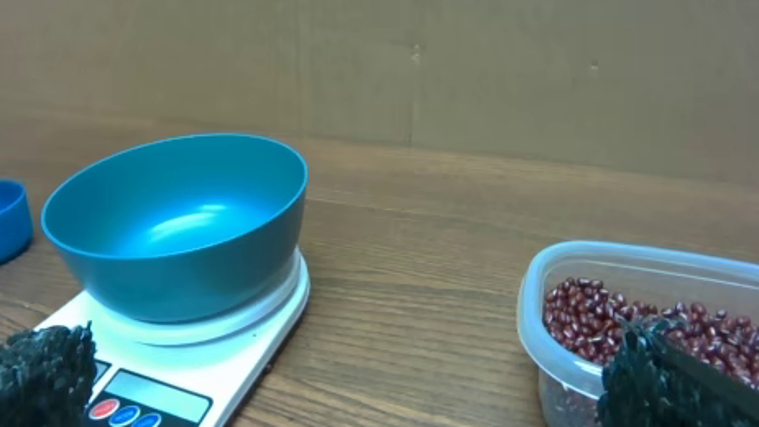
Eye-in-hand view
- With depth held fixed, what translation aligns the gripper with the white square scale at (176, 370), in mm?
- 107 millimeters to the left, 170 millimeters down
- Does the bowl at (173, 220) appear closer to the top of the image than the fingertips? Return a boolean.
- true
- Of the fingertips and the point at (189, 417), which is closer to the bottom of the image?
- the point at (189, 417)
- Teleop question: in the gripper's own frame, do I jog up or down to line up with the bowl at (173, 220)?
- down
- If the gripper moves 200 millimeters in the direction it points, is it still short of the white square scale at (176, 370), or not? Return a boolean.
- false
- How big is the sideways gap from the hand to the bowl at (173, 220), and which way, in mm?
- 147 millimeters to the left
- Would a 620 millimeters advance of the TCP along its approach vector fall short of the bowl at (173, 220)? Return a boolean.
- false
